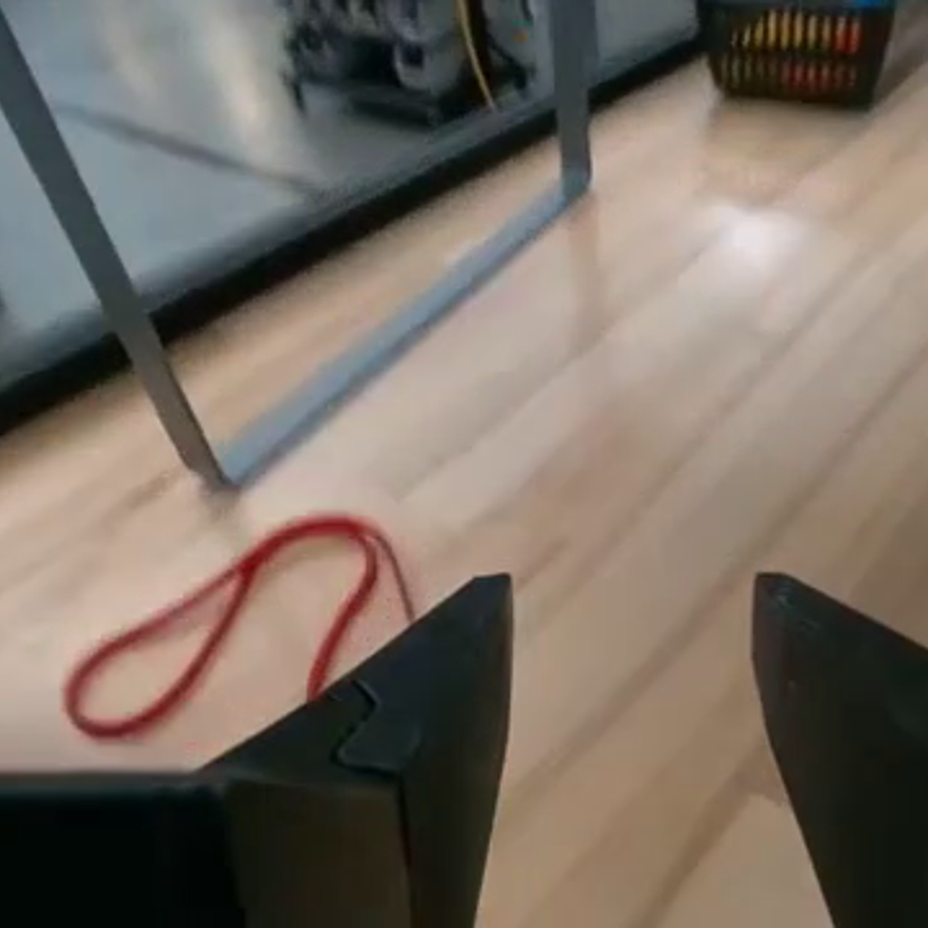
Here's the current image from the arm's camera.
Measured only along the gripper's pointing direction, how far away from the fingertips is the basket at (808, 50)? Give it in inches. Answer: Close to 14.6 in.
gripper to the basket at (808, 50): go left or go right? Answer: Easy: right.
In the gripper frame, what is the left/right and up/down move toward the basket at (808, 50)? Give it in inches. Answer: Shift 4.5 in to the right and 4.4 in up.
